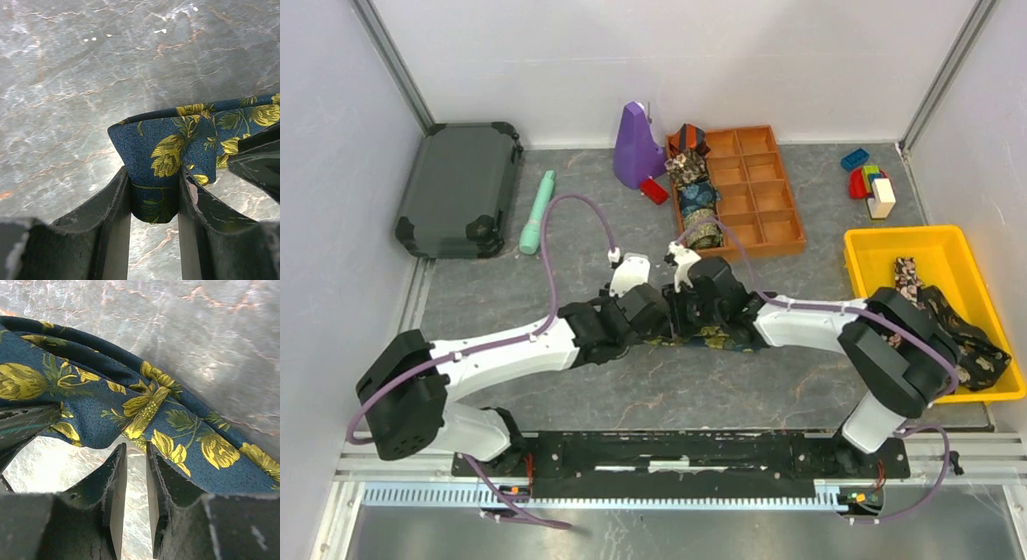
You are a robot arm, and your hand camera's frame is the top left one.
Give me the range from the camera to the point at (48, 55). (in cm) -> Approximately 22.9 centimetres
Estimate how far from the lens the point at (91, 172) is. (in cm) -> Approximately 23.3 centimetres
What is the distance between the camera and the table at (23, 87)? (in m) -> Approximately 0.235 metres
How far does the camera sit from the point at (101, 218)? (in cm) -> Approximately 7.6 centimetres
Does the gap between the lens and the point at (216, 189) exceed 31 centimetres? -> Nope
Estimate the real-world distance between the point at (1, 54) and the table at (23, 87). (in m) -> Approximately 0.036 metres
